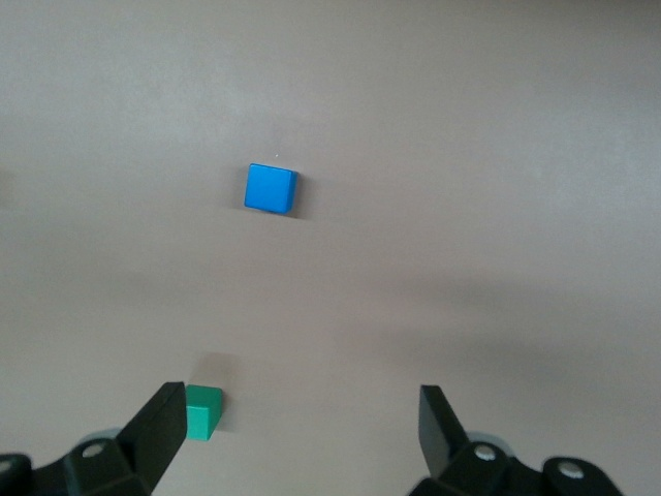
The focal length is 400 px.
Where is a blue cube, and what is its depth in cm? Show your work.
Position in the image: (272, 189)
Edge pixels: (266, 211), (275, 166)
Apparent size = sqrt((275 - 266)**2 + (211 - 166)**2) = 46 px
Physical size ~ 5.2 cm
Depth = focal length * physical size / apparent size = 400 * 5.2 / 46 = 45.2 cm
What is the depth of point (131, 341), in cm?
55.3
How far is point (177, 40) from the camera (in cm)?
47.8
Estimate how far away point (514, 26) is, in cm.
45.9
